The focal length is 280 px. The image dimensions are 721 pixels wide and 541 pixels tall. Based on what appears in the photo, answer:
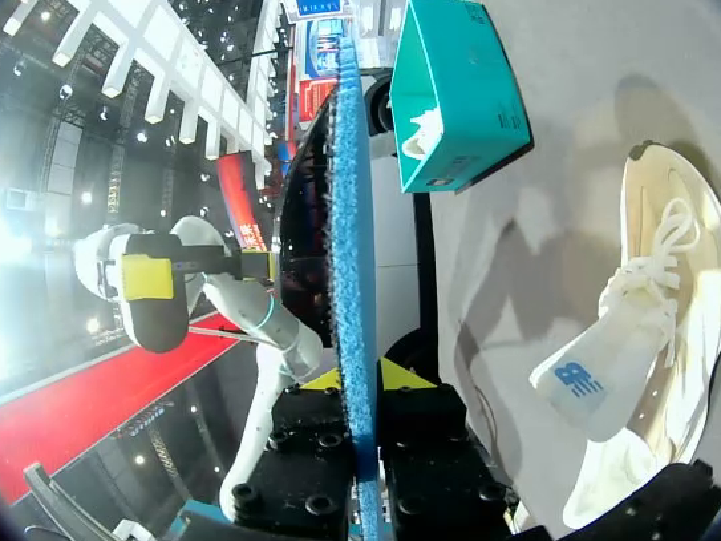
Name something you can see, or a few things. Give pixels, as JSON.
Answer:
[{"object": "sneaker", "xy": [655, 338]}, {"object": "insole", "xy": [351, 258]}]

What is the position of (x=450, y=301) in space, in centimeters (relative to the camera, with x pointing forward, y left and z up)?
(79.8, -26.5, -9.1)

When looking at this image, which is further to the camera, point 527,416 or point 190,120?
point 190,120

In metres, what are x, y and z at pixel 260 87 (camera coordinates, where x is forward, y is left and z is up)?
(6.302, 2.832, 5.067)

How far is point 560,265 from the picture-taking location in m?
0.30

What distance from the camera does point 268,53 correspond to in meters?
6.11

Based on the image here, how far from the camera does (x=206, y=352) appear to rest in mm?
5601

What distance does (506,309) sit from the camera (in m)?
0.46

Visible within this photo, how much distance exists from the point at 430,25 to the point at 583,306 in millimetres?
446

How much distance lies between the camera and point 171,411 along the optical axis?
4510 mm

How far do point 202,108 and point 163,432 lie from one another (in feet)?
24.82

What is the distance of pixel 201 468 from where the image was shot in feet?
15.55

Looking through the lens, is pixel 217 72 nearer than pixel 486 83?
No

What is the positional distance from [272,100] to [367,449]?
325.84 inches

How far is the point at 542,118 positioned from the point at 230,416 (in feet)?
26.38

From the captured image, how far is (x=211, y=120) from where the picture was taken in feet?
18.81

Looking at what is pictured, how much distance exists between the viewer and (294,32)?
5932 mm

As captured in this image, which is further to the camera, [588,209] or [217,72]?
[217,72]
